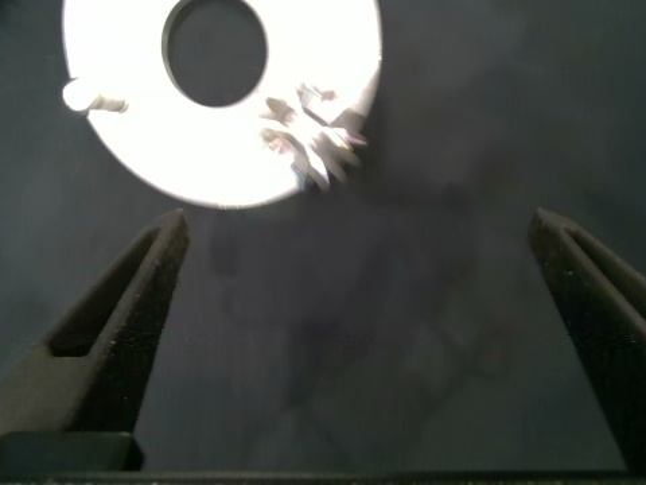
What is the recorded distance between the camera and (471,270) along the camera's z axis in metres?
0.230

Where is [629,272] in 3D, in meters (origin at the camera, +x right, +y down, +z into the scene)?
(0.067, 0.007, 0.096)

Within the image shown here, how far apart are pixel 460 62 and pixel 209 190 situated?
0.135 m

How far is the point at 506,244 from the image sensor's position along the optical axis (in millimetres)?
225

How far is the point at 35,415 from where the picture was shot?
0.067 metres

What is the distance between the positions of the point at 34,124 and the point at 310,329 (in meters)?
0.179

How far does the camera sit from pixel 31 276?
0.795ft

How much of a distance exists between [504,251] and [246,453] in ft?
0.626

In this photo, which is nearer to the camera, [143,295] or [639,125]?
[143,295]

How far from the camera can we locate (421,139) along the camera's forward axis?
0.701ft

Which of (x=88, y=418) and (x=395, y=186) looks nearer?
(x=88, y=418)

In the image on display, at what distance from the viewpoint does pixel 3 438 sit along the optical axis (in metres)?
0.064

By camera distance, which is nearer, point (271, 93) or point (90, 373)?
point (90, 373)

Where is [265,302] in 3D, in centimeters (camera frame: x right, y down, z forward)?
(-3.1, 3.3, 23.9)

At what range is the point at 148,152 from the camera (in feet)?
0.701

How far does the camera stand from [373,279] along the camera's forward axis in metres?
0.233

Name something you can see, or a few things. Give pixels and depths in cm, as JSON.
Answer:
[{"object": "disc", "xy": [144, 151], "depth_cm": 21.4}]

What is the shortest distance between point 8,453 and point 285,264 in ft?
0.573
